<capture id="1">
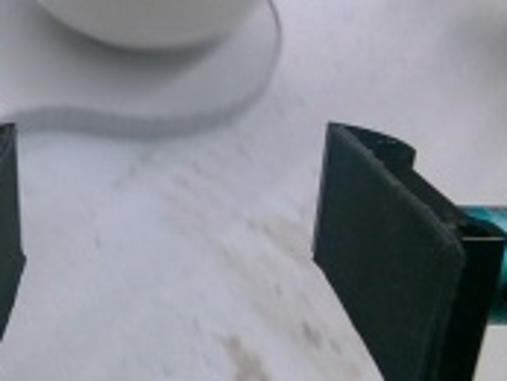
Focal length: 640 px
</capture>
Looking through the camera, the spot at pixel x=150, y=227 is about 25.9 cm away.
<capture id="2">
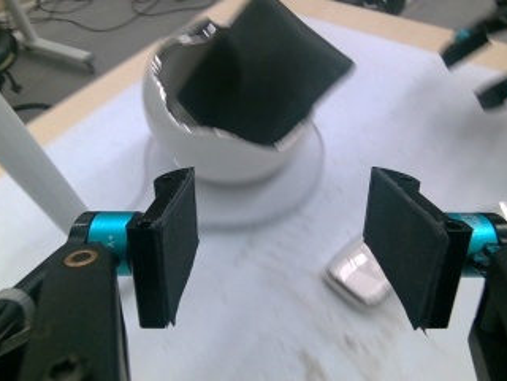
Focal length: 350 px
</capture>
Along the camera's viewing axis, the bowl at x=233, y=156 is 24.4 cm out.
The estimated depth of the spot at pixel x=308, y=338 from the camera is 22.9 cm.
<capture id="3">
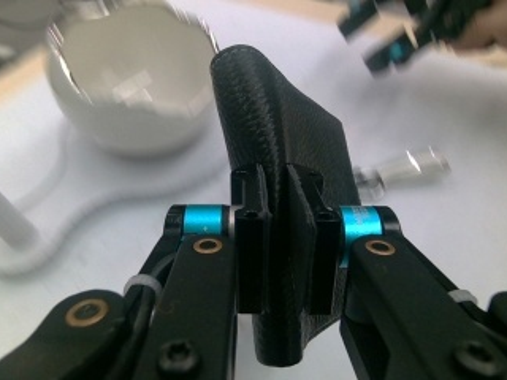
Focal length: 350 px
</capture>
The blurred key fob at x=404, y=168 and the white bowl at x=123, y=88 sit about 24.4 cm from each other.
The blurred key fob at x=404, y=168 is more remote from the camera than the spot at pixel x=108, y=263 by 6.9 cm.
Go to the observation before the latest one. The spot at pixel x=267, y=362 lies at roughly 22.0 cm from the camera.
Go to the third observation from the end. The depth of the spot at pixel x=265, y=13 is 35.2 cm.
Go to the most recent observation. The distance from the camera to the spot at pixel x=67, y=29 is 23.8 cm.
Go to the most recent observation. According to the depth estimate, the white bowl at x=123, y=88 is 24.9 cm from the camera.
